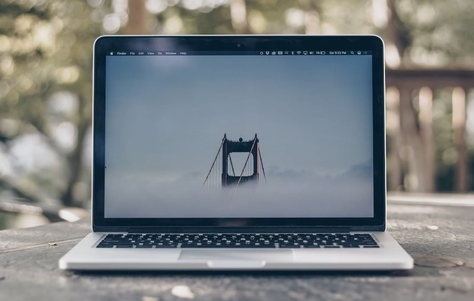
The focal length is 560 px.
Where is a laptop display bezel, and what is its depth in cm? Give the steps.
Pixel: (236, 44)
Endpoints: (94, 127), (383, 127)
Span in pixels = 383 - 94 = 289 px
Real span ≈ 31.0 cm
Depth = focal length * real span / span in pixels = 560 * 31.0 / 289 = 60.1 cm
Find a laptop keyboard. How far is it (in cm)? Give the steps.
Pixel: (239, 240)
Endpoints: (96, 246), (375, 243)
Span in pixels = sqrt((375 - 96)^2 + (246 - 243)^2) = 279 px
Real span ≈ 27.3 cm
Depth = focal length * real span / span in pixels = 560 * 27.3 / 279 = 54.8 cm
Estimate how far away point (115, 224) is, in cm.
59.4
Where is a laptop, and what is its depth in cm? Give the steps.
Pixel: (239, 154)
Endpoints: (95, 156), (384, 152)
Span in pixels = sqrt((384 - 95)^2 + (156 - 152)^2) = 289 px
Real span ≈ 31.0 cm
Depth = focal length * real span / span in pixels = 560 * 31.0 / 289 = 60.1 cm
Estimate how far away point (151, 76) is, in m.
0.604
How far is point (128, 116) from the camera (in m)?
0.600
